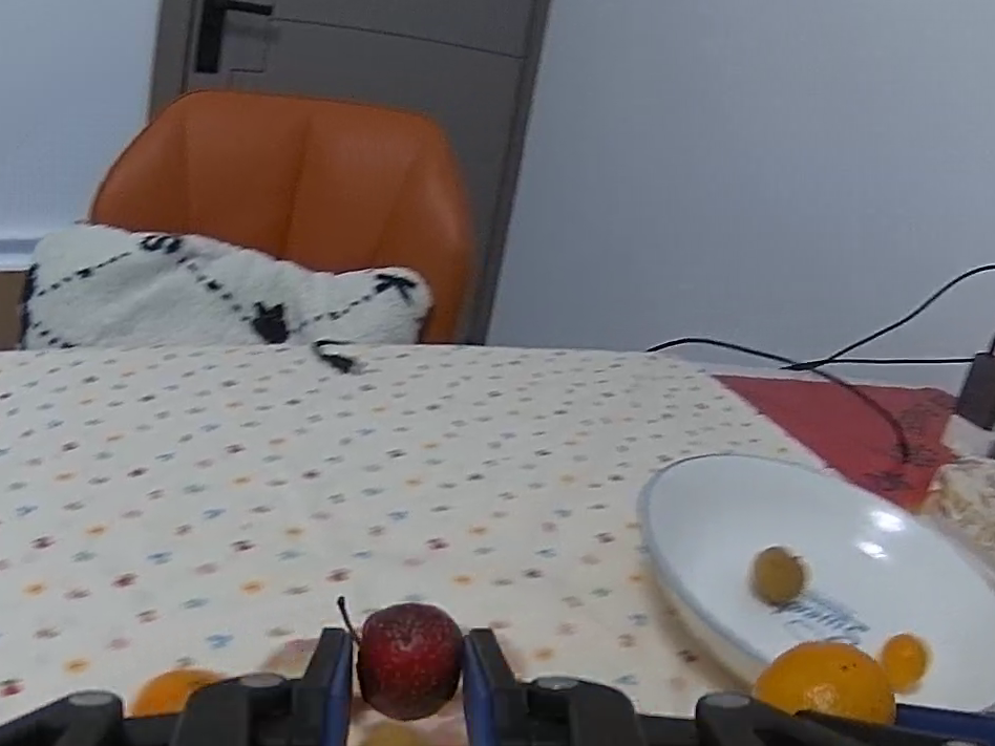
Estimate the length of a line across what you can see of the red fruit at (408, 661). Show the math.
Actual span ≈ 2.3 cm
Opposite edges: (404, 720), (413, 604)
Span in pixels = sqrt((413 - 404)^2 + (720 - 604)^2) = 116 px
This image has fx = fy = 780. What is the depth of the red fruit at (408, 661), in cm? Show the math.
Distance from the camera = focal length * actual span / span in pixels = 780 * 2.3 / 116 = 15.5 cm
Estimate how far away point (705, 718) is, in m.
0.094
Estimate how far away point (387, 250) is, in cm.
94.8
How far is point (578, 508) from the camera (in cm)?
41.9
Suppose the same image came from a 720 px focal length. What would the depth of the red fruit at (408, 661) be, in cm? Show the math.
Distance from the camera = focal length * actual span / span in pixels = 720 * 2.3 / 116 = 14.3 cm
